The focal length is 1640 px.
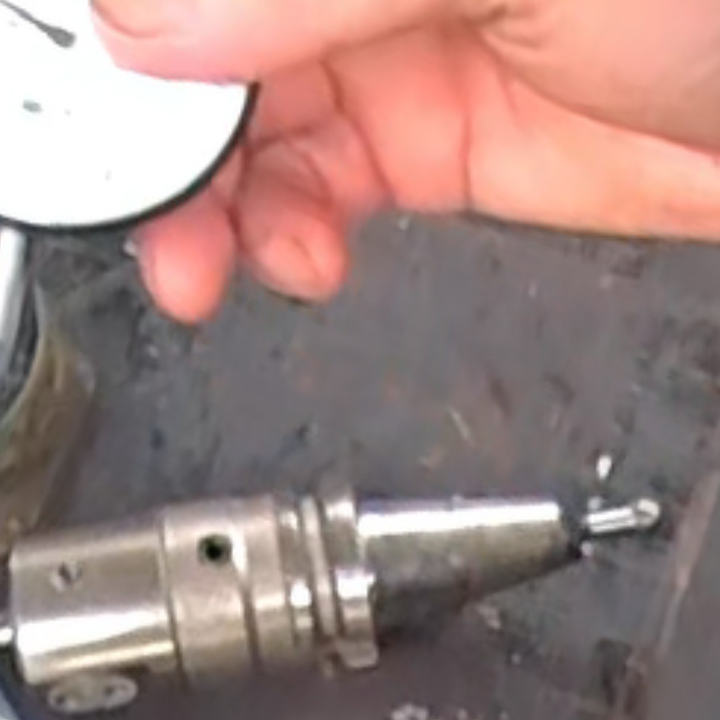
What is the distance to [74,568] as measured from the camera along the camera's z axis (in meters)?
0.512

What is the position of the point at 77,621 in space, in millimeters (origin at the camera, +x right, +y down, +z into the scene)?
(-89, 83, 521)

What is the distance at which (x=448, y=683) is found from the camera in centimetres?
55.7

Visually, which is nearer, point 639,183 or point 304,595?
point 639,183

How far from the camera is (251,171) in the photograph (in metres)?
0.272

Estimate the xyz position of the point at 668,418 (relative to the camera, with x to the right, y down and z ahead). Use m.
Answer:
(0.113, 0.022, 0.598)

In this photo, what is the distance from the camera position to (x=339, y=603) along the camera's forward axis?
0.527 metres

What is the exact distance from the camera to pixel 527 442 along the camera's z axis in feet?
1.966

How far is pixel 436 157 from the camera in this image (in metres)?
0.280

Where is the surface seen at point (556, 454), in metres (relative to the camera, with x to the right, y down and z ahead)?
(0.072, 0.034, 0.597)

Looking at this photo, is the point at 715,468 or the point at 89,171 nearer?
the point at 89,171

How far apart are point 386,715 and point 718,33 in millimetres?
373

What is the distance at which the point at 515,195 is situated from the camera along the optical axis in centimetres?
28.1

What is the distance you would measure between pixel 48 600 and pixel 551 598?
0.564 ft

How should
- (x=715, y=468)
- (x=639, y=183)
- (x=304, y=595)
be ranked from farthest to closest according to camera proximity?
(x=715, y=468), (x=304, y=595), (x=639, y=183)

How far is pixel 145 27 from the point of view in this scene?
0.736ft

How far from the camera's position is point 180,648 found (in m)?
0.519

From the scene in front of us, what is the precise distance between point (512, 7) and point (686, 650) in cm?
109.8

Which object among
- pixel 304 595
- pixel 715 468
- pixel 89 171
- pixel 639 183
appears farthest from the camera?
pixel 715 468

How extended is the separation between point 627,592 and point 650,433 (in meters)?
0.061

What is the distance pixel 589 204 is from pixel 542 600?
316 mm

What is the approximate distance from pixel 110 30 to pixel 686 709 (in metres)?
1.126
